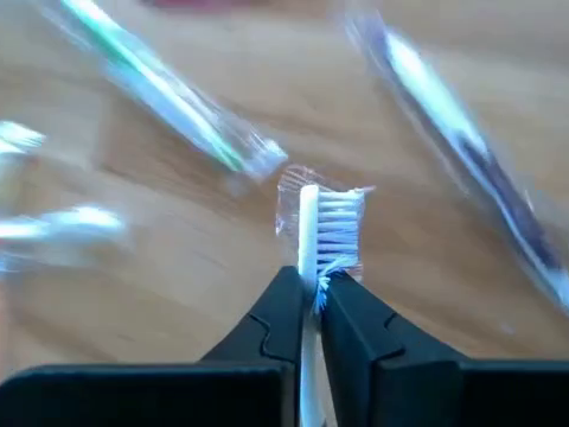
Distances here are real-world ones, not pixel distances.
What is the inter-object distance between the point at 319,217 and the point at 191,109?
0.10 metres

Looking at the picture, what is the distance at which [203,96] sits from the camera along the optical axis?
175mm

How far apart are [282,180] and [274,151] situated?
0.01 meters

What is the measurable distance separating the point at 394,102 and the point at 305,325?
0.11 meters

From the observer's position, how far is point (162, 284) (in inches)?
6.68

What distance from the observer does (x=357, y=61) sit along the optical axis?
6.47 inches

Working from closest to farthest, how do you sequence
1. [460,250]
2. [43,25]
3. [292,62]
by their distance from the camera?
1. [460,250]
2. [292,62]
3. [43,25]

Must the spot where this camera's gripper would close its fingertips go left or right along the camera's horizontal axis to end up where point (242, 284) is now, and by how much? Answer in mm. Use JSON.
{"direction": "left", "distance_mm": 27}

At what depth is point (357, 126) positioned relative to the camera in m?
0.16

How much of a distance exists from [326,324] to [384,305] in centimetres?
1.4

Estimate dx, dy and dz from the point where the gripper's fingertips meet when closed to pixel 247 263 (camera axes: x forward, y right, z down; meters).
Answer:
(0.054, -0.025, 0.003)

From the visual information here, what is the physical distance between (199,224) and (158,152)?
40 millimetres

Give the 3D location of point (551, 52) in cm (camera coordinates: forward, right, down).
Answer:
(15.1, 10.5, -6.3)

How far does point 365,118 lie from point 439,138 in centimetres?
3.0

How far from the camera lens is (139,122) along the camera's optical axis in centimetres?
18.0

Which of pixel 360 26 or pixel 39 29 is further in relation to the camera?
pixel 39 29

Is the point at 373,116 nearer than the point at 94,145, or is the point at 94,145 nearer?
the point at 373,116

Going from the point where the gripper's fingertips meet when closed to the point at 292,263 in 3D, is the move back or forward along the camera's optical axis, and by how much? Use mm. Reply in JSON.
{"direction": "forward", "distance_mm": 51}

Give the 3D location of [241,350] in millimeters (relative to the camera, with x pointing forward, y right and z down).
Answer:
(60, -7, 22)

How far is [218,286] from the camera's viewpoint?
0.17m

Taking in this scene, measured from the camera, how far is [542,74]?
0.495 feet

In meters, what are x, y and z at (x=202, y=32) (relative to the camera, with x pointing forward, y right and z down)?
(0.179, -0.039, -0.085)

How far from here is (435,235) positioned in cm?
15.1

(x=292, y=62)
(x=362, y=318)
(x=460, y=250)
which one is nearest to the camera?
(x=362, y=318)

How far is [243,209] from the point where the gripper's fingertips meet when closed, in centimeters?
6.6

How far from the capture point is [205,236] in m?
0.17
